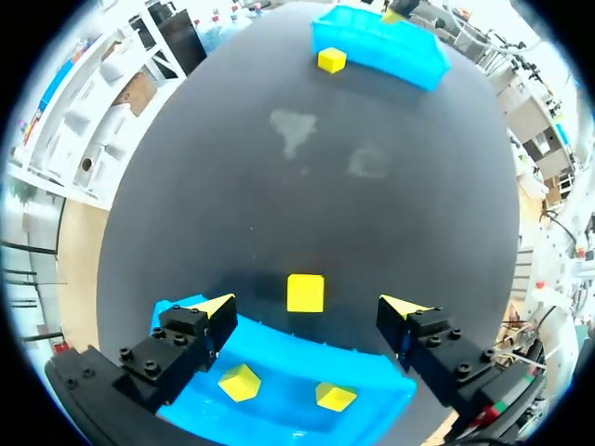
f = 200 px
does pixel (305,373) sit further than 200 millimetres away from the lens no
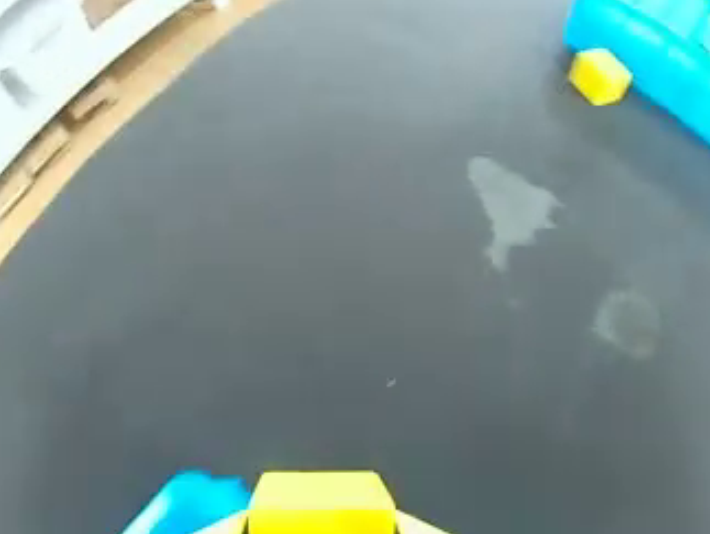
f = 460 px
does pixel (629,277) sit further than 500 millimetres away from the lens no
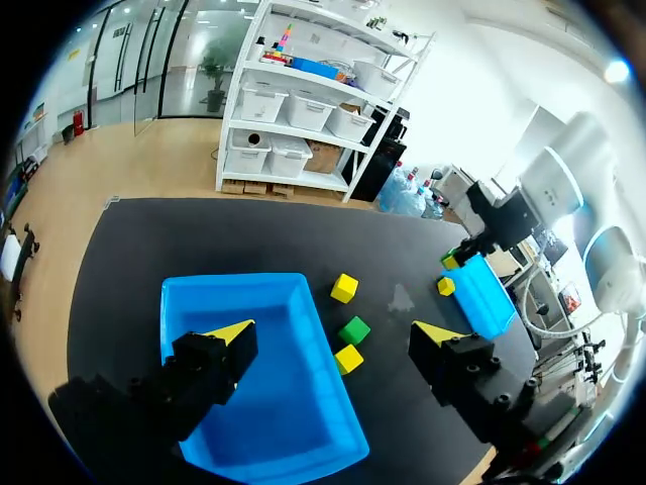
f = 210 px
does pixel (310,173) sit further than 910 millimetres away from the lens yes
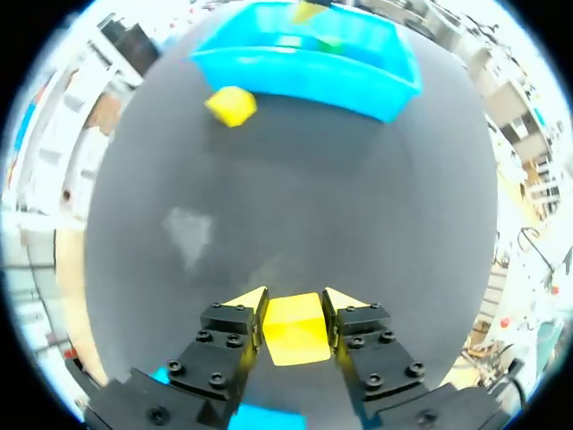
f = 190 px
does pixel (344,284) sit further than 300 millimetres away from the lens no
